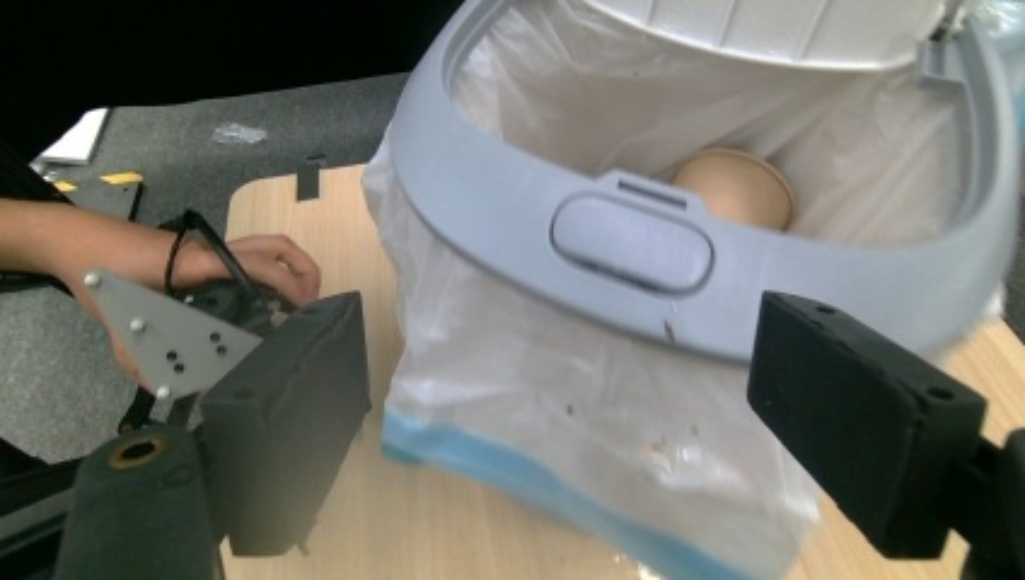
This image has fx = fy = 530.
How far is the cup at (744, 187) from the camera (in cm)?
28.7
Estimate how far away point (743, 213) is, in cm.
27.9
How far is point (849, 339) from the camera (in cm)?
7.7
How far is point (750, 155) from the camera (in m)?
0.284
